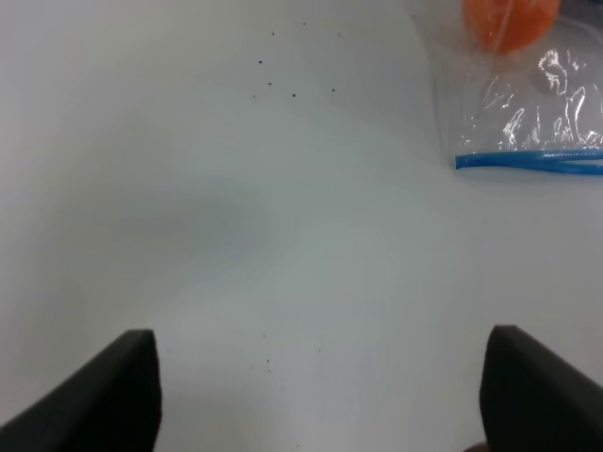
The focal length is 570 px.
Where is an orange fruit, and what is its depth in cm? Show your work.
Location: (505, 25)
Edges: (466, 26), (550, 26)
Span in pixels = 550 - 466 = 84 px
Real span ≈ 7.7 cm
Depth = focal length × real span / span in pixels = 570 × 7.7 / 84 = 52.2 cm
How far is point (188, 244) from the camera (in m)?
0.421
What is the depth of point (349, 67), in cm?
51.7
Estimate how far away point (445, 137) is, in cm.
48.0
